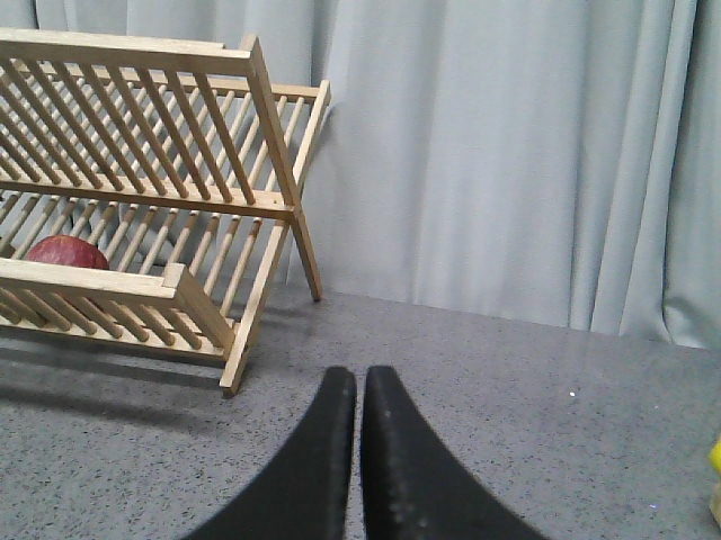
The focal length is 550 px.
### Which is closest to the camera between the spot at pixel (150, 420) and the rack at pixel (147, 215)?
the spot at pixel (150, 420)

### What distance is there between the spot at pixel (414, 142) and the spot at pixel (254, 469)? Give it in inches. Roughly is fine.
18 inches

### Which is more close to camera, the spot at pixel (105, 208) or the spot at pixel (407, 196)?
the spot at pixel (105, 208)

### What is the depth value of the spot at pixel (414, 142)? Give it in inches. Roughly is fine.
27 inches

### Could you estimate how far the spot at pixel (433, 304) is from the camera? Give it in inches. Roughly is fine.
29 inches

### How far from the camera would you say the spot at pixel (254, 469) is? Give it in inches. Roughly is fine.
14 inches

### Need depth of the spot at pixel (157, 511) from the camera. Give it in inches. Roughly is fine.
12 inches

